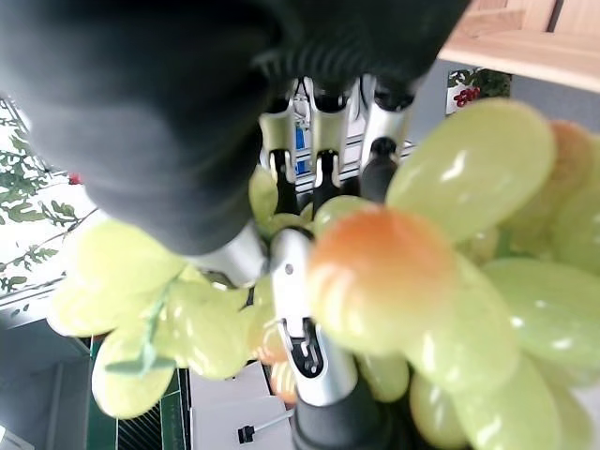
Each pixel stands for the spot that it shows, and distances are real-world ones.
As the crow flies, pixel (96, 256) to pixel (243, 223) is 52 millimetres.
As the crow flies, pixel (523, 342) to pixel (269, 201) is 99 millimetres.
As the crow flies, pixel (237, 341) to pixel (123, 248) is 53 millimetres.
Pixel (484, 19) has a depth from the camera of 328 millimetres.
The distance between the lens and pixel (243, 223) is 77 millimetres.
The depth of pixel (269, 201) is 134 millimetres.
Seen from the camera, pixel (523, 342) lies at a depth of 68 millimetres.
